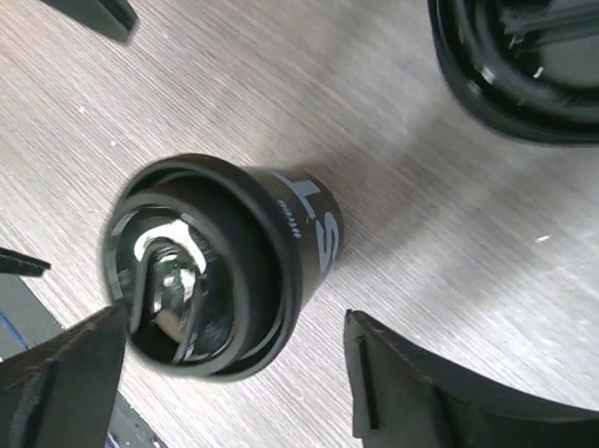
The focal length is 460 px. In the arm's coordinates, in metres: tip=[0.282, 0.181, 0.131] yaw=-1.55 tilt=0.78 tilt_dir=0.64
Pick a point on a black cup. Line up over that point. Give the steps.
Black cup: pixel (219, 249)
Spot straight below the gripper: (237, 316)
Offset right in the image ~ -0.006 m
Offset up in the image ~ 0.022 m
Image right, in the arm's axes = (cos(yaw), sin(yaw)) = (cos(-1.55), sin(-1.55)) = (0.021, -1.000)
Image up, in the arm's axes = (-sin(yaw), cos(yaw)) = (1.000, 0.021)
Move = offset right * image right + offset up * image up = -0.006 * (0.021, -1.000) + 0.022 * (1.000, 0.021) = (0.022, 0.006) m
Goal = tip + move = (0.282, 0.181) + (0.022, 0.006) = (0.304, 0.187) m
Distance to move = sqrt(0.022**2 + 0.006**2) = 0.023 m
Already lined up (within 0.02 m)? 0.023 >= 0.02, so no
